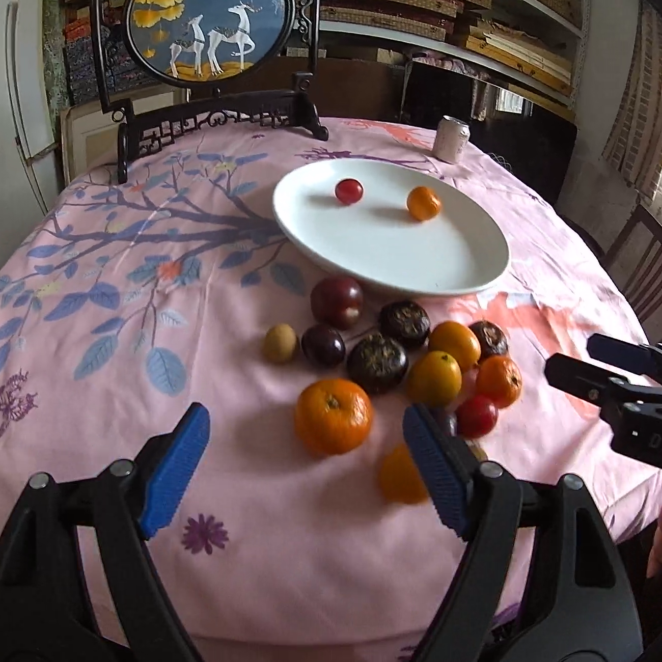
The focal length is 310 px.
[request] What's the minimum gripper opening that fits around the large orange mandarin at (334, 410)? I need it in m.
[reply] Around 0.043 m, I'd say.
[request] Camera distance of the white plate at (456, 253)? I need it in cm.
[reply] It's 30.0 cm away.
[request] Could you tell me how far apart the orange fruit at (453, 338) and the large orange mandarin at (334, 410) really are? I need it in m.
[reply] About 0.100 m apart.
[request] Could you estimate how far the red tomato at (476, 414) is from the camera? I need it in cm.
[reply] Roughly 16.8 cm from the viewpoint.
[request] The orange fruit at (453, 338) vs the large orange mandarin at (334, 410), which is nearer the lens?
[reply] The large orange mandarin is closest.
